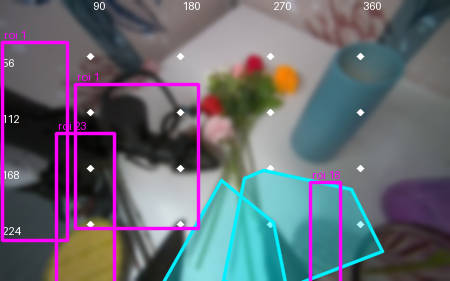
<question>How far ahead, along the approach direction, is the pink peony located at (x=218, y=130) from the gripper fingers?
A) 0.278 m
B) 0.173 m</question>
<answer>A</answer>
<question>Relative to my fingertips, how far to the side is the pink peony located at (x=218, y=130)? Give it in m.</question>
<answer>left: 0.009 m</answer>
